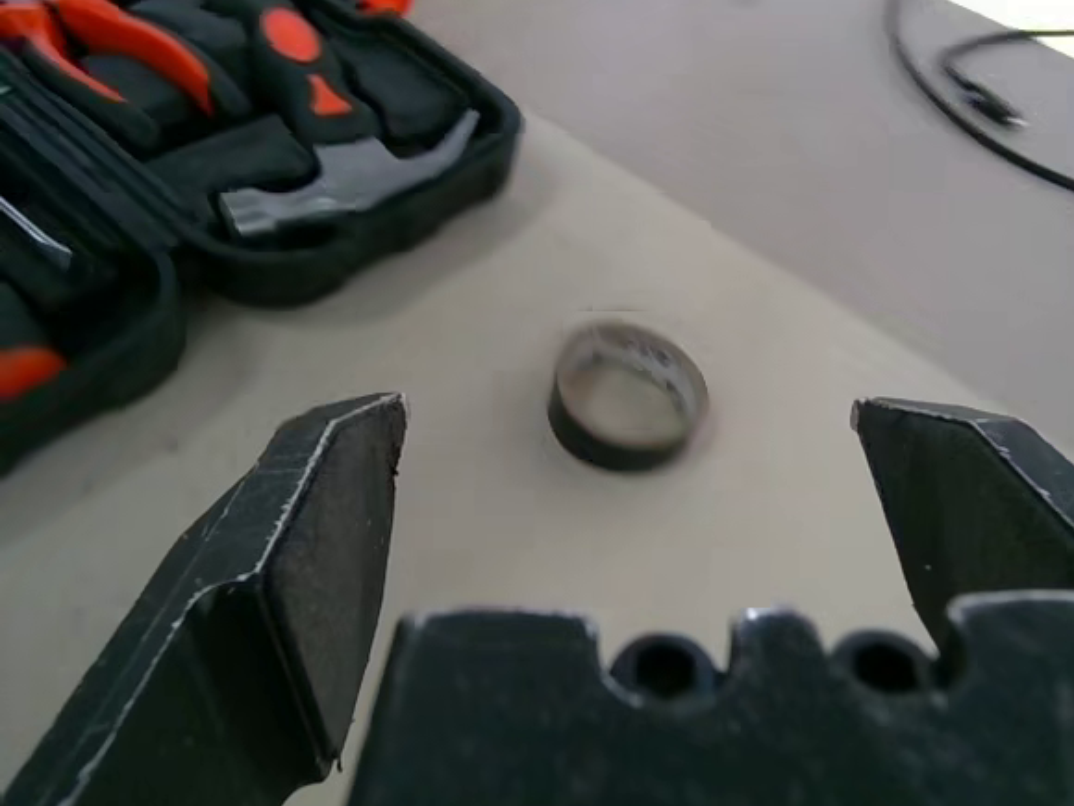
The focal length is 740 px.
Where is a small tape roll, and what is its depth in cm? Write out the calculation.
Position in the image: (626, 408)
Edge pixels: (556, 376), (701, 424)
Size in pixels = √((701 - 556)² + (424 - 376)²) = 153 px
Physical size ≈ 4.8 cm
Distance = focal length · physical size / size in pixels = 740 · 4.8 / 153 = 23.2 cm
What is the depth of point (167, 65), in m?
0.28
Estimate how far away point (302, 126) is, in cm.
27.2
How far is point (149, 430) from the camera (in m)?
0.21
